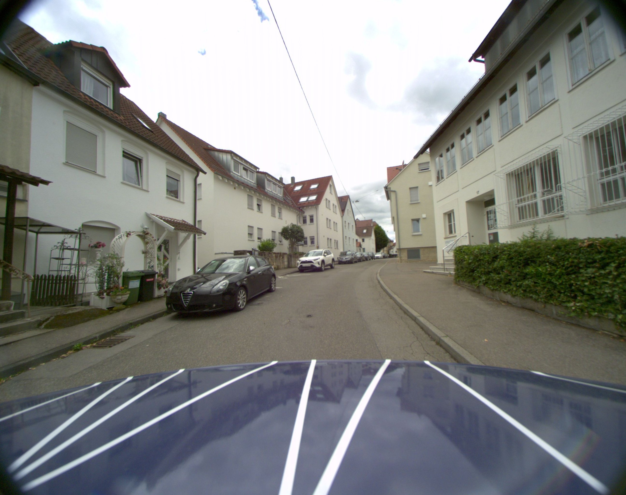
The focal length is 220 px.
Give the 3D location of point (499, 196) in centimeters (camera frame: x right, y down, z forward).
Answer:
(711, -206, 845)

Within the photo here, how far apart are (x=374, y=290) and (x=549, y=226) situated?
220 inches

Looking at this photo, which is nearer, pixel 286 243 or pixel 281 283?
pixel 281 283

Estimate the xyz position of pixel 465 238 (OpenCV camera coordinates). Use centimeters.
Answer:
(739, -57, 1072)

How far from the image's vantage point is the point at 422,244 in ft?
64.0

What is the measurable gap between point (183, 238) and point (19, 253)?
5215 mm

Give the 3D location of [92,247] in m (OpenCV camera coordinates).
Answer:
(-7.06, -0.09, 6.98)

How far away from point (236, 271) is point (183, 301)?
10.9ft

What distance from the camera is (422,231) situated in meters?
19.5

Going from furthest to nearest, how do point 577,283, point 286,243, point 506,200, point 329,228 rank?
point 329,228 → point 286,243 → point 506,200 → point 577,283

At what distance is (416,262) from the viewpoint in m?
19.7

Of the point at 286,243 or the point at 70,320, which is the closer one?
the point at 70,320

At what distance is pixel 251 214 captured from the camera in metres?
19.3

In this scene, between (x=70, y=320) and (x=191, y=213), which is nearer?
(x=70, y=320)

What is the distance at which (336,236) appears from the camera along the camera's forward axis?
33768 millimetres

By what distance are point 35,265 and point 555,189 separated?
14.7 metres

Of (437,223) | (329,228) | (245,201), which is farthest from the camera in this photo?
(329,228)

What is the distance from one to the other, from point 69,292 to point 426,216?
21.6 meters

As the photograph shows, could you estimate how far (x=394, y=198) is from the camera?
2053cm

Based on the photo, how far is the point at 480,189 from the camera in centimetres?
960

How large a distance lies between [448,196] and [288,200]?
18435 mm

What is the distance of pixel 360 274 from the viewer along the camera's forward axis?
1373 centimetres

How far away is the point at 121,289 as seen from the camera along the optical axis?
592 centimetres
